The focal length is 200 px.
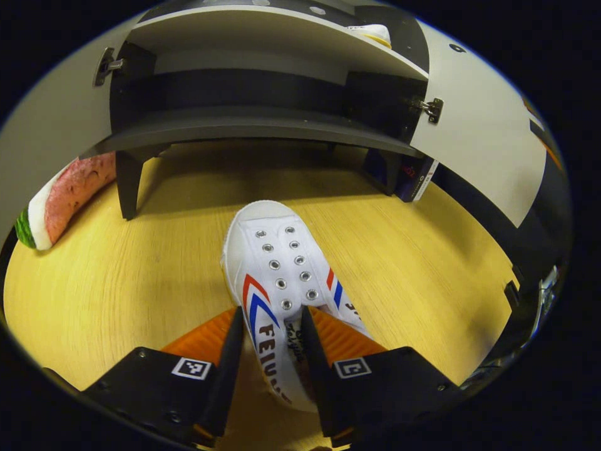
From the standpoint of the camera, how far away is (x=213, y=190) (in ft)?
0.84

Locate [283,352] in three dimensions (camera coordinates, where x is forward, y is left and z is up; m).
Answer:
(0.101, 0.007, -0.090)

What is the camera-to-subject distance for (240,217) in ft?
0.56

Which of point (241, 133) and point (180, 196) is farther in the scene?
point (180, 196)

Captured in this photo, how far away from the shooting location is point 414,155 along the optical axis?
27.6 cm

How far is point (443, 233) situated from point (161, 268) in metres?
0.44

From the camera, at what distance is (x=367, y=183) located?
14.69 inches

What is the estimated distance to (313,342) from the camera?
0.09 m

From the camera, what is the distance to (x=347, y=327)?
10.9cm

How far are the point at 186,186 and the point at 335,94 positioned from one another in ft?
1.41

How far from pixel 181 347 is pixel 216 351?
0.063 ft

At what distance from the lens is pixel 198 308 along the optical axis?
13.3cm

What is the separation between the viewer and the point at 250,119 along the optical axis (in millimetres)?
190

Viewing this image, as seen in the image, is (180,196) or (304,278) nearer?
(304,278)

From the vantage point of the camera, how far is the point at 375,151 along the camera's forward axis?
380 millimetres

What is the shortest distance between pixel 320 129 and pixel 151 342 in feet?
0.93

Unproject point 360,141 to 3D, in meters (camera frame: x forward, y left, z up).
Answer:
(0.223, -0.078, 0.118)

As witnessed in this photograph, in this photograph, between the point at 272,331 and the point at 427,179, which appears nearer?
the point at 272,331

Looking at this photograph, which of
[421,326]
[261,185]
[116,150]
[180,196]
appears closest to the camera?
[116,150]

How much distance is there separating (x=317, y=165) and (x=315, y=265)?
0.940 ft

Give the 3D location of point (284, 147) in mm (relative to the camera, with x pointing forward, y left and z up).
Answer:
(438, 32, 208)

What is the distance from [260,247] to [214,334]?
84mm

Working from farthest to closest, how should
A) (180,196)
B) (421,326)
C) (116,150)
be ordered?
(180,196), (421,326), (116,150)
